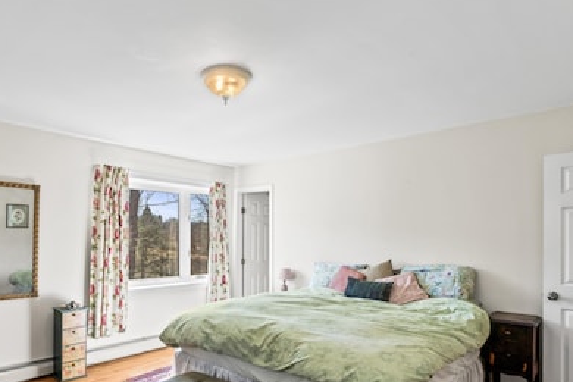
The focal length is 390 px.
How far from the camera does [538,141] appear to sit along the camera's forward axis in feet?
11.8

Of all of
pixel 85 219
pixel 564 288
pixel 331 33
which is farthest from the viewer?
pixel 85 219

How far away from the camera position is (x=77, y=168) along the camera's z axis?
3915 millimetres

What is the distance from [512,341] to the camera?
3.15 m

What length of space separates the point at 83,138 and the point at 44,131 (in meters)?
0.38

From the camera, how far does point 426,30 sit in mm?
2207

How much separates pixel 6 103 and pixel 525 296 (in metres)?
4.55

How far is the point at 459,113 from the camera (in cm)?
364

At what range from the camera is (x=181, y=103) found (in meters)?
3.12

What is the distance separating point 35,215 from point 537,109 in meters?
4.50

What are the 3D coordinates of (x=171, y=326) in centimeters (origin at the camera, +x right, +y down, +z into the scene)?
(-93, 109, 295)

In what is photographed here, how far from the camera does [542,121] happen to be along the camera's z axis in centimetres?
361

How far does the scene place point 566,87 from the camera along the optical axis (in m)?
3.11

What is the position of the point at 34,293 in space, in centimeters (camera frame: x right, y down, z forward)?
(-243, 98, 343)

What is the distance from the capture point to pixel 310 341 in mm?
2328

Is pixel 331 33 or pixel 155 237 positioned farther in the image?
pixel 155 237

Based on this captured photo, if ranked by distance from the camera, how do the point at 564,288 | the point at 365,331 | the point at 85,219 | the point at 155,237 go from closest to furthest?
the point at 365,331 → the point at 564,288 → the point at 85,219 → the point at 155,237

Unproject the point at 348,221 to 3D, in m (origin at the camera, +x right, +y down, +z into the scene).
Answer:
(0.69, 0.37, 4.66)

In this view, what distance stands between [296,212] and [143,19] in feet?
11.4

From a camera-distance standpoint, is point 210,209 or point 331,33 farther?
point 210,209

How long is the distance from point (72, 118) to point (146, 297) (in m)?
2.25

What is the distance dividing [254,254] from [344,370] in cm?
377
